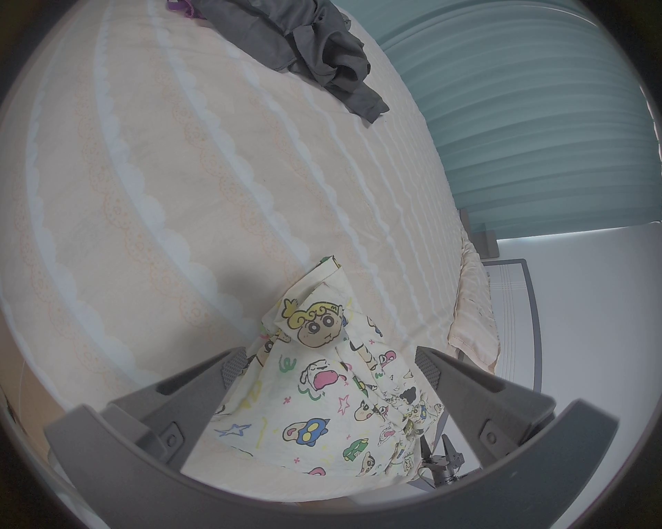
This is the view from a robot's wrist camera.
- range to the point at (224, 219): 12.1 centimetres
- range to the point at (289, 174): 16.2 centimetres
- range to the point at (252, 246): 13.5 centimetres
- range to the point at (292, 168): 16.4 centimetres
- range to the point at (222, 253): 11.9 centimetres
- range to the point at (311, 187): 17.9 centimetres
